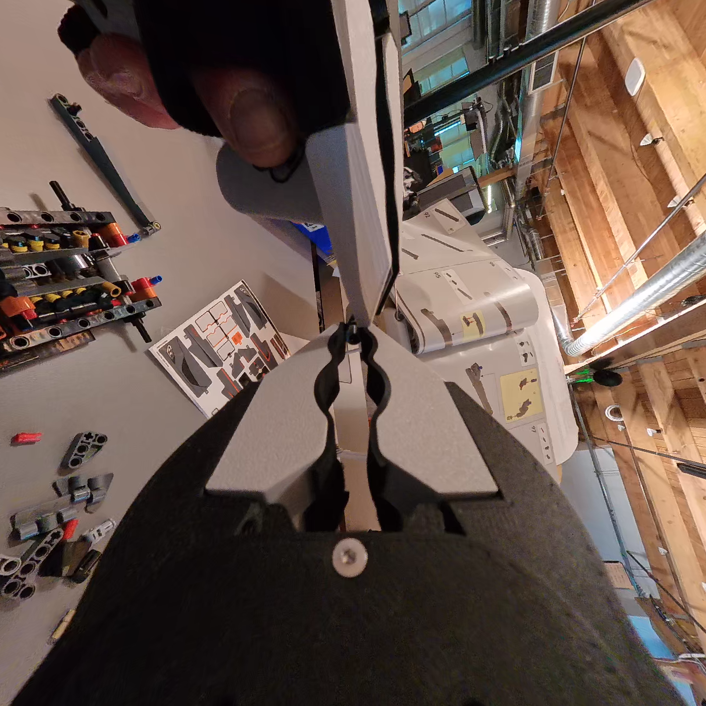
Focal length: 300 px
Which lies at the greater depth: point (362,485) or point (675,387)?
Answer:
Point (675,387).
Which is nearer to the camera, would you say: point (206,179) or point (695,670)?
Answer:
Point (206,179).
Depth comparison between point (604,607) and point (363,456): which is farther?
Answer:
Point (363,456).
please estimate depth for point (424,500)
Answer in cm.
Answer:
6.4 cm.
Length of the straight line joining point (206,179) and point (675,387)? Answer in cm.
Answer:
614.5 cm.
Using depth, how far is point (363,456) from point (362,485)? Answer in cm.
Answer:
18.2 cm.
